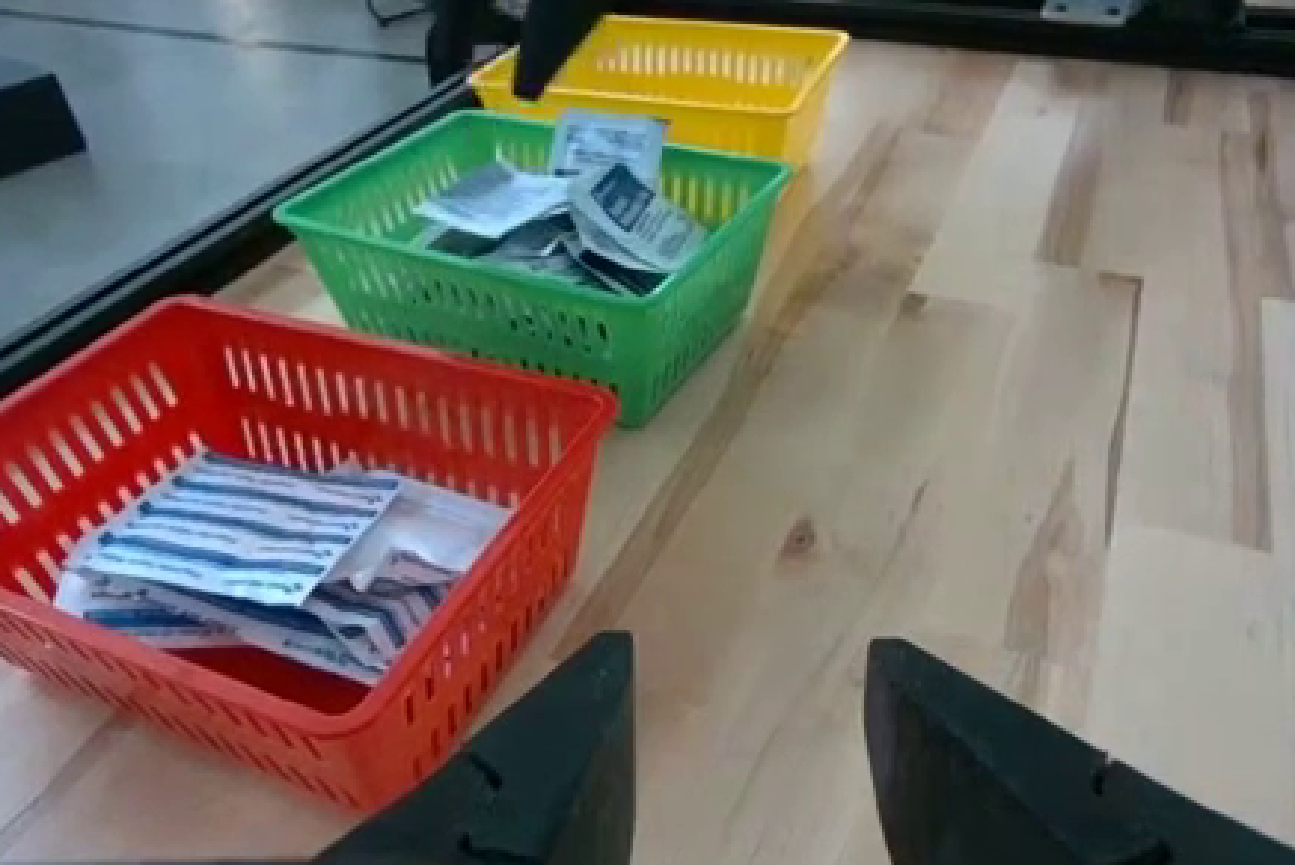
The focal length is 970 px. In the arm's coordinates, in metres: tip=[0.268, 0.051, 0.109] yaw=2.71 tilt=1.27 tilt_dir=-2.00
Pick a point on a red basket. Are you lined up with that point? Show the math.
Red basket: pixel (224, 378)
Spot straight below the gripper: below the image
Error right in the image ≈ -0.148 m
Error up in the image ≈ 0.182 m
Image right, in the arm's axes = (cos(yaw), sin(yaw)) = (cos(2.71), sin(2.71)) = (-0.908, 0.418)
Image up, in the arm's axes = (-sin(yaw), cos(yaw)) = (-0.418, -0.908)
Move = error right × image right + error up × image up = -0.148 × (-0.908, 0.418) + 0.182 × (-0.418, -0.908) = (0.058, -0.227) m
New position = tip + move = (0.268, 0.051) + (0.058, -0.227) = (0.326, -0.176) m
Length of the move = √(0.058² + (-0.227)²) = 0.234 m
Lined up (within 0.02 m)? 0.234 ≥ 0.02, so no
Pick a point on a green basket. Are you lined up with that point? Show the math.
Green basket: pixel (429, 295)
Spot straight below the gripper: below the image
Error right in the image ≈ -0.093 m
Error up in the image ≈ 0.231 m
Image right, in the arm's axes = (cos(yaw), sin(yaw)) = (cos(2.71), sin(2.71)) = (-0.908, 0.418)
Image up, in the arm's axes = (-sin(yaw), cos(yaw)) = (-0.418, -0.908)
Move = error right × image right + error up × image up = -0.093 × (-0.908, 0.418) + 0.231 × (-0.418, -0.908) = (-0.012, -0.249) m
New position = tip + move = (0.268, 0.051) + (-0.012, -0.249) = (0.256, -0.198) m
Length of the move = √((-0.012)² + (-0.249)²) = 0.249 m
Lined up (within 0.02 m)? 0.249 ≥ 0.02, so no
